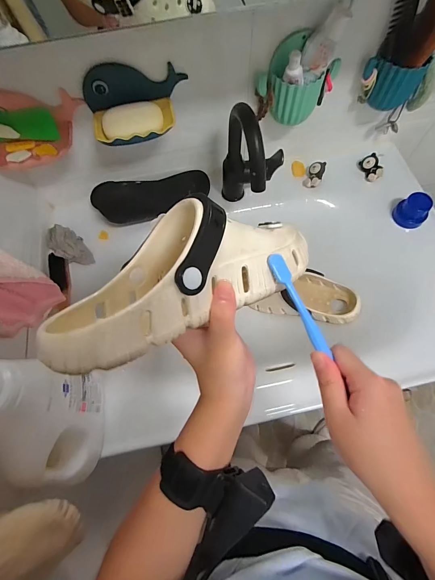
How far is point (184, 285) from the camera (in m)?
0.195
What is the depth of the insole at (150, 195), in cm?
62.5
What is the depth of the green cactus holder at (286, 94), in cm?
48.8
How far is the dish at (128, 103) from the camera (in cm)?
44.9
